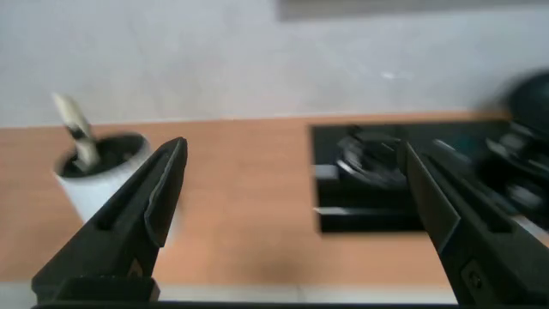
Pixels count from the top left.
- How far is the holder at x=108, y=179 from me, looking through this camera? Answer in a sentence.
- In this image, the depth of the holder at x=108, y=179 is roughly 41.6 cm.
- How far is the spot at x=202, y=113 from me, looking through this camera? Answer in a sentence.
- In this image, the depth of the spot at x=202, y=113 is roughly 94.0 cm.
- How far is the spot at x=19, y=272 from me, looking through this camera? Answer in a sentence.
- In this image, the depth of the spot at x=19, y=272 is roughly 50.9 cm.
